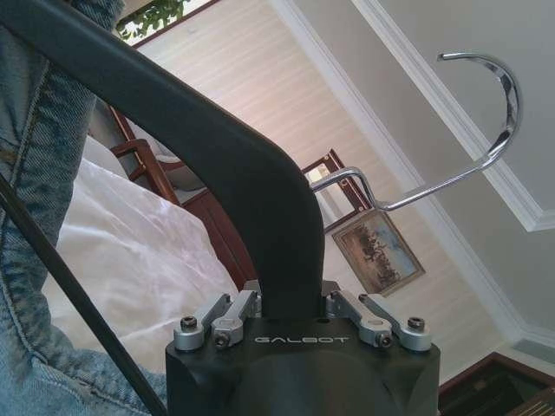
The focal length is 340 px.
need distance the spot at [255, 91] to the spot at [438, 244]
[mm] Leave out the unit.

2612

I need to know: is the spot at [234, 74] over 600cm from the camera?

nope

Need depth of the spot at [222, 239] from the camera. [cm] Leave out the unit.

317.8

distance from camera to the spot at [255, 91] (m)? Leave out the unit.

3.899

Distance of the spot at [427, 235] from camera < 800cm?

yep

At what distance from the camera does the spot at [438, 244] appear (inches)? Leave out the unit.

138.3

